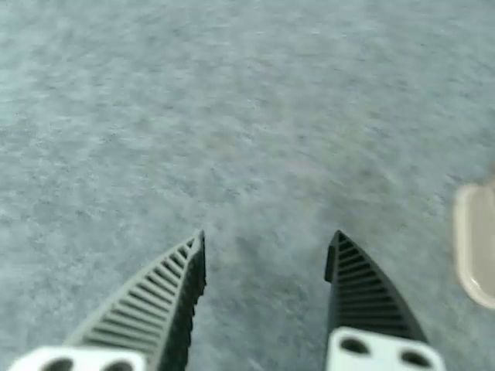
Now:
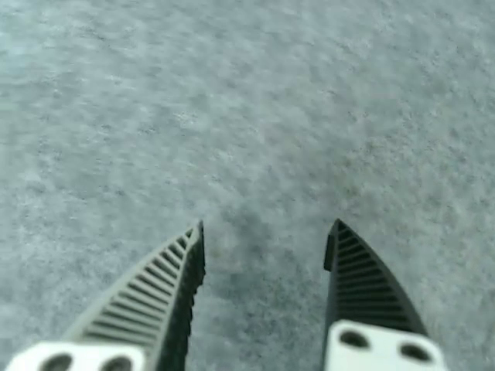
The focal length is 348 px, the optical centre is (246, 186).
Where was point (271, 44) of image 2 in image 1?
[200, 64]
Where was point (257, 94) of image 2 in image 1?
[194, 107]
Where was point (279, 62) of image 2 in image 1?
[209, 77]
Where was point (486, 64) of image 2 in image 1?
[396, 48]
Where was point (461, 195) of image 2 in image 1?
[392, 162]
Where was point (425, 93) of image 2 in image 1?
[345, 82]
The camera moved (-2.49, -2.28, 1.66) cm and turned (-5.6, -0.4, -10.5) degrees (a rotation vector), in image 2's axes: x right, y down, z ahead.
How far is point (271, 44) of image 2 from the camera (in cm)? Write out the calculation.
In image 1: (200, 64)
Lens distortion: small
Corrected for the turn = (200, 64) rotated by (5.6, 0.4, 10.5) degrees = (228, 18)
Shift in x = 228 − 271 = -43 px
Pixels from centre = 228 − 246 = -18 px
Depth = (focal length × move right − pixels from centre × move ahead) / shift = (348 × (-2.49) − (-18) × 1.66) / (-43) = (-866.52 − (-29.88)) / (-43) = -836.64 / (-43) = 19.5 cm
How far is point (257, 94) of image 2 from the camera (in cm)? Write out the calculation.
In image 1: (194, 107)
Lens distortion: small
Corrected for the turn = (194, 107) rotated by (5.6, 0.4, 10.5) degrees = (214, 62)
Shift in x = 214 − 257 = -43 px
Pixels from centre = 214 − 246 = -32 px
Depth = (focal length × move right − pixels from centre × move ahead) / shift = (348 × (-2.49) − (-32) × 1.66) / (-43) = (-866.52 − (-53.12)) / (-43) = -813.4 / (-43) = 18.9 cm
